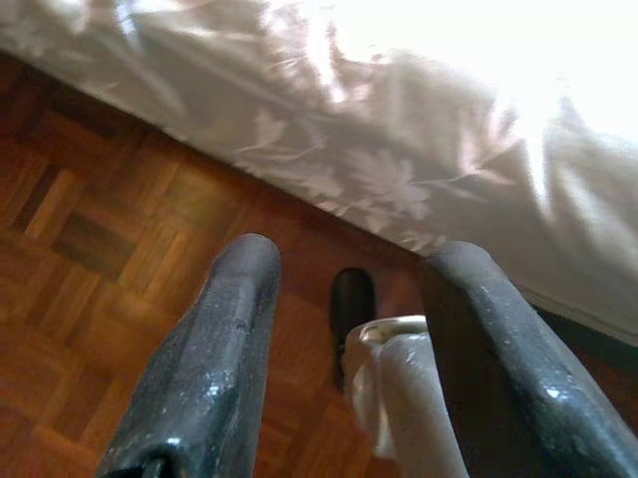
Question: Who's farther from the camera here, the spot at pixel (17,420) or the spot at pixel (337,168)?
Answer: The spot at pixel (17,420).

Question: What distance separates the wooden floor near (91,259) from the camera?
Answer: Approximately 68.5 cm.

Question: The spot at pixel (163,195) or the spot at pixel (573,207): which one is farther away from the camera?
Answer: The spot at pixel (163,195).

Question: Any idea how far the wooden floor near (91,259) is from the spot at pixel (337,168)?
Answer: Approximately 53.7 cm.

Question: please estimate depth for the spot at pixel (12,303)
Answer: Approximately 68.4 cm.

